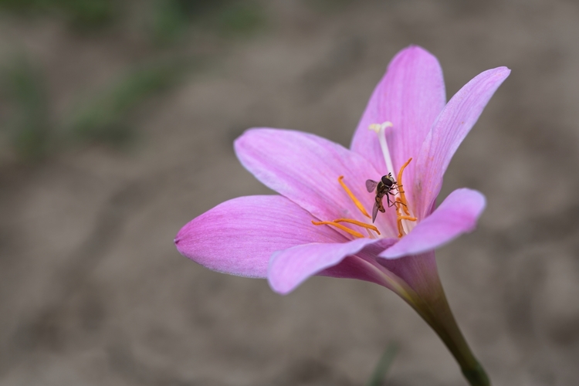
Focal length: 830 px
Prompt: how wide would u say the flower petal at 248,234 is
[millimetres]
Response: 13 millimetres

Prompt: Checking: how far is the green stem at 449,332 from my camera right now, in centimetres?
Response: 13.3 centimetres

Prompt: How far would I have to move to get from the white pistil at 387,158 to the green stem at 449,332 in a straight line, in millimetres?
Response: 32 millimetres

